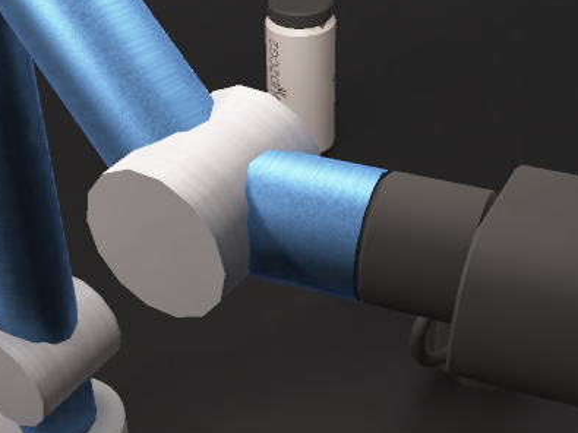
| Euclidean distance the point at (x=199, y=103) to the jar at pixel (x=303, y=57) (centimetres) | 53.7 |
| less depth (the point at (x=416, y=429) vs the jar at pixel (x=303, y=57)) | point at (x=416, y=429) |
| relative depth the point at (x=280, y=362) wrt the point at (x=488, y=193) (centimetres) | 40.0 |
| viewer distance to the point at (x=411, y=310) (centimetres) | 39.8 |
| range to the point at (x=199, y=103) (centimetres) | 42.4 |
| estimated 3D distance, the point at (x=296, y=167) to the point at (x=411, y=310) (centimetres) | 6.9 |
